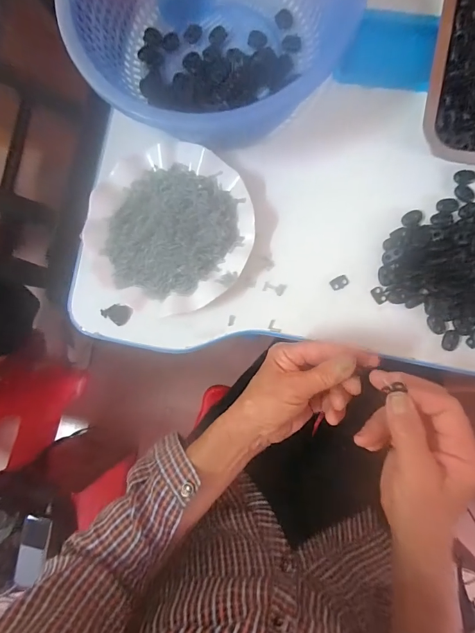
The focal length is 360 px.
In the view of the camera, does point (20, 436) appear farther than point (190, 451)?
Yes

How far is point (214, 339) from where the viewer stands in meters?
0.405

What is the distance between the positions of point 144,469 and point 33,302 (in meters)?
0.757

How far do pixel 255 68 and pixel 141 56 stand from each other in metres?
0.140

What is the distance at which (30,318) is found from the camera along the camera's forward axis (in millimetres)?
917

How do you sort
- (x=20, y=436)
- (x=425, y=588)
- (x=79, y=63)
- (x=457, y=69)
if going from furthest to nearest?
(x=20, y=436) > (x=457, y=69) > (x=79, y=63) > (x=425, y=588)

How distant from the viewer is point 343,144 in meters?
0.411

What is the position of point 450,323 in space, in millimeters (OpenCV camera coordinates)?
(223, 8, 379)

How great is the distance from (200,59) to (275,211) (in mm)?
200

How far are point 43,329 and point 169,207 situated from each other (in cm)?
71.1

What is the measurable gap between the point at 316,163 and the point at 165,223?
185mm

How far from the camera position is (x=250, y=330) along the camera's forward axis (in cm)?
40.2

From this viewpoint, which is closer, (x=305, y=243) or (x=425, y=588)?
(x=425, y=588)

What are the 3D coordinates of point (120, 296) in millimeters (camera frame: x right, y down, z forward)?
(-130, -22, 405)

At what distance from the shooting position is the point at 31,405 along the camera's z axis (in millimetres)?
907

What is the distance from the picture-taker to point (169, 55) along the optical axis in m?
0.431

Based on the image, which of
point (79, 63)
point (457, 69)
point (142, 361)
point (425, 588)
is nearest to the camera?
point (425, 588)

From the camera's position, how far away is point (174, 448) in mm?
360

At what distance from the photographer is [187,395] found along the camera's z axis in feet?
3.784

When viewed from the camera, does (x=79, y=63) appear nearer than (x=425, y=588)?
No

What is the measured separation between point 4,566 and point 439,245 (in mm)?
881

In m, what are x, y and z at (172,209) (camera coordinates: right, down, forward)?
(-0.068, -0.112, 0.380)

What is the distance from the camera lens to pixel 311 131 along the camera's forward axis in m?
0.413
